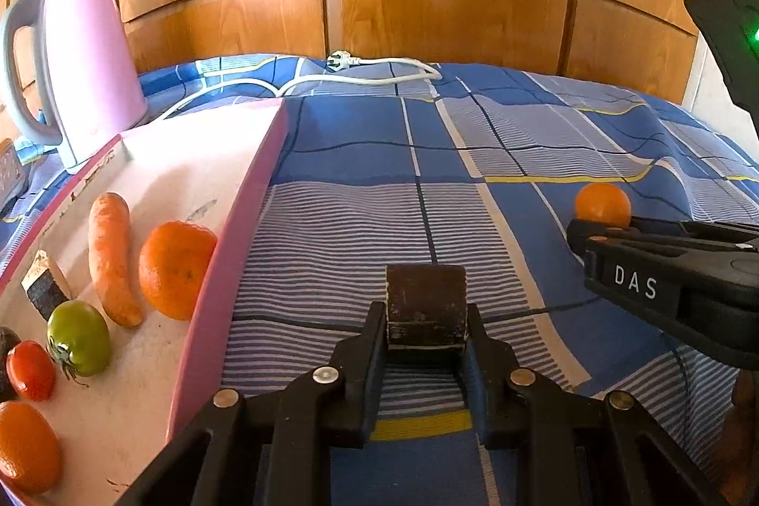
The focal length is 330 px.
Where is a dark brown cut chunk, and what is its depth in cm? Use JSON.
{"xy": [426, 305], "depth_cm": 10.2}
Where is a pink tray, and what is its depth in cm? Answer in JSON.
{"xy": [231, 228], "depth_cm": 12.3}
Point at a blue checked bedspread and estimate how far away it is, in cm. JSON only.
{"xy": [532, 153], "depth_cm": 25.2}
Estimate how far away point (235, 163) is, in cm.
20.9
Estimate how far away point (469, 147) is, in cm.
25.2
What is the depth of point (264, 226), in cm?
16.5
